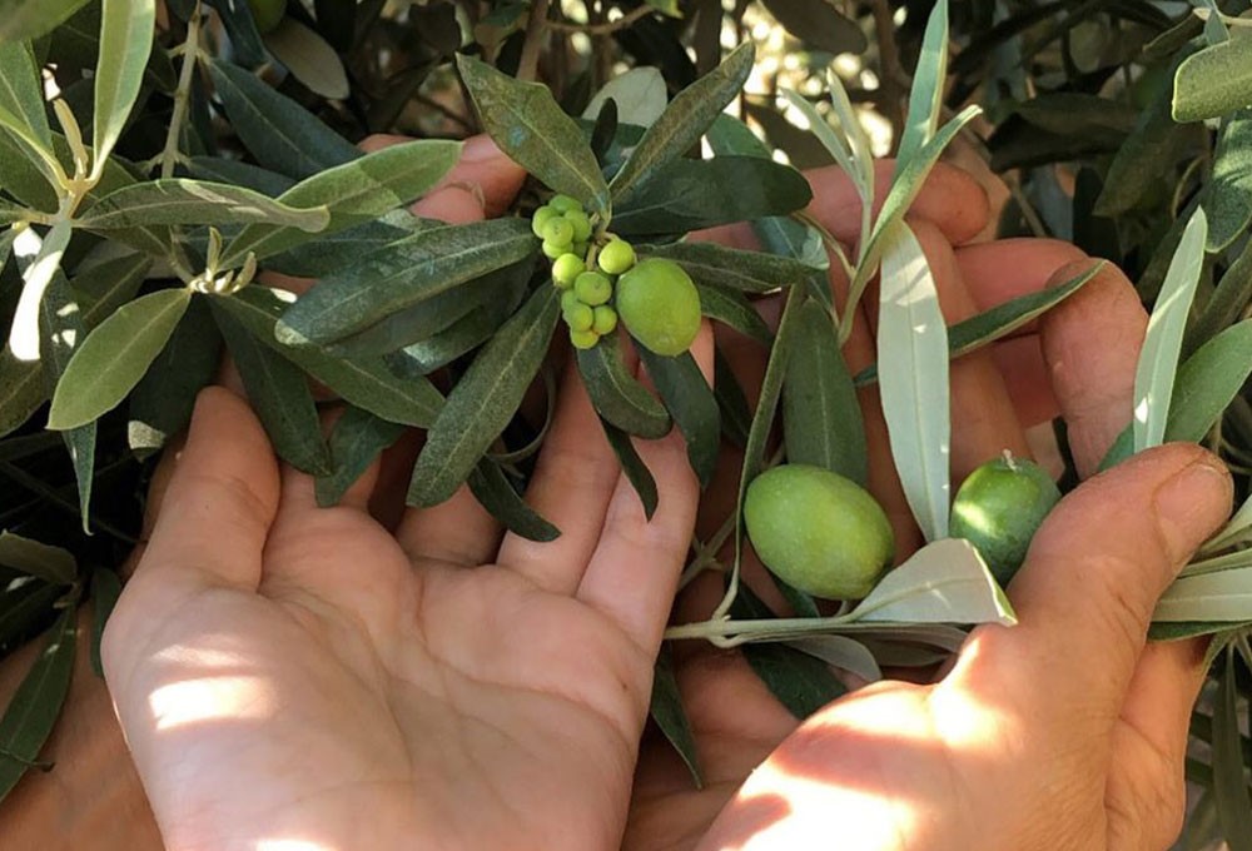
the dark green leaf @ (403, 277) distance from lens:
299 millimetres.
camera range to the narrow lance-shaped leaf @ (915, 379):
331 millimetres.
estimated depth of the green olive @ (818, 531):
319 millimetres.
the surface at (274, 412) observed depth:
330 millimetres.
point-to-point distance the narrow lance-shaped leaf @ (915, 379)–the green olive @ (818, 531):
34 millimetres.
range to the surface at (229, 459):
328 millimetres.
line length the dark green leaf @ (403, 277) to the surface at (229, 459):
54 millimetres.
